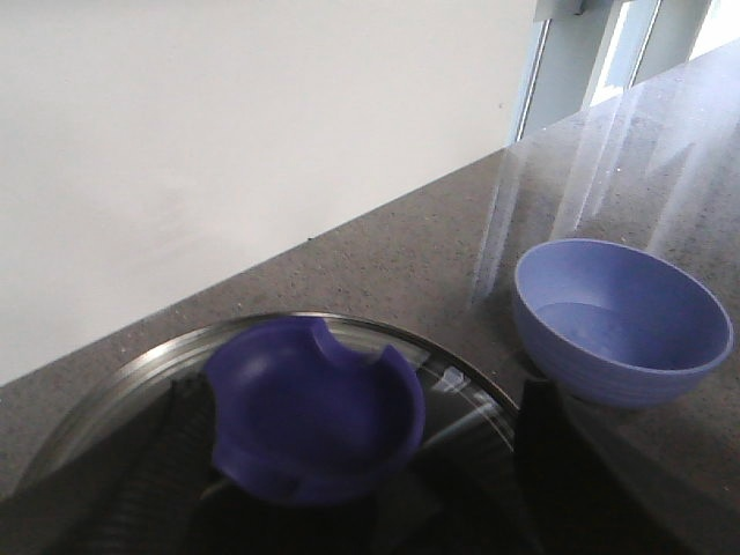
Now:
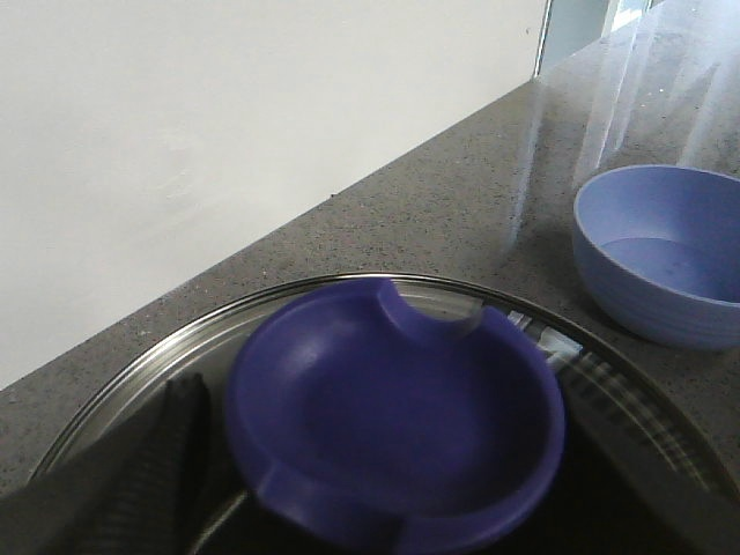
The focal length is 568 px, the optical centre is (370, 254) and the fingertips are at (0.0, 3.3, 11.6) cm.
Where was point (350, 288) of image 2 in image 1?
[292, 322]
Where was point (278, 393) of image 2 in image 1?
[231, 394]
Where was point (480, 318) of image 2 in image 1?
[382, 352]
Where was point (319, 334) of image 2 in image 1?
[265, 355]
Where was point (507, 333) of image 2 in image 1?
[398, 364]
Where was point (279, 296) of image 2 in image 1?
[244, 324]
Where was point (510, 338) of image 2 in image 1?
[400, 368]
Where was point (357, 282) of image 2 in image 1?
[299, 318]
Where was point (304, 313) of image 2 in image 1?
[255, 339]
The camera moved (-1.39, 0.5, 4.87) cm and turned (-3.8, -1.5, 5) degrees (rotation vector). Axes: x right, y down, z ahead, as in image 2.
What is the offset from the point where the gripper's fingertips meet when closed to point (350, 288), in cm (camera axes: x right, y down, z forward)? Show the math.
Match in image 1: (292, 322)
Lens distortion: small
With the camera's turn undone = (292, 322) rotated by (3.8, 1.5, -5) degrees = (312, 290)
Parallax in x = 312 - 350 = -38 px
Pixels from centre = 312 - 370 = -58 px
Depth = (focal length × move right - pixels from centre × move ahead) / parallax = (568 × (-1.39) - (-58) × 4.87) / (-38) = (-789.52 - (-282.46)) / (-38) = -507.06 / (-38) = 13.3 cm
Right of the camera = (x - centre x) × depth / focal length = (350 - 370) × 13.3 / 568 = -0.5 cm
Down from the camera = (y - centre y) × depth / focal length = (288 - 254) × 13.3 / 568 = 0.8 cm
Offset = (right, down, depth) - fingertips = (-0.5, 0.8, 13.3) - (0.0, 3.3, 11.6) = (-0.5, -2.5, 1.7) cm
Would the fingertips close on that exact spot? no
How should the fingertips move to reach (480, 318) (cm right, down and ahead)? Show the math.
Match in image 1: (382, 352)
Lens distortion: small
With the camera's turn undone = (382, 352) rotated by (3.8, 1.5, -5) degrees = (403, 312)
Parallax in x = 403 - 480 = -77 px
Pixels from centre = 403 - 370 = 33 px
Depth = (focal length × move right - pixels from centre × move ahead) / parallax = (568 × (-1.39) - 33 × 4.87) / (-77) = (-789.52 - 160.71) / (-77) = -950.23 / (-77) = 12.3 cm
Right of the camera = (x - centre x) × depth / focal length = (480 - 370) × 12.3 / 568 = 2.4 cm
Down from the camera = (y - centre y) × depth / focal length = (318 - 254) × 12.3 / 568 = 1.4 cm
Offset = (right, down, depth) - fingertips = (2.4, 1.4, 12.3) - (0.0, 3.3, 11.6) = (2.4, -1.9, 0.7) cm
Would the fingertips close on that exact spot? maybe
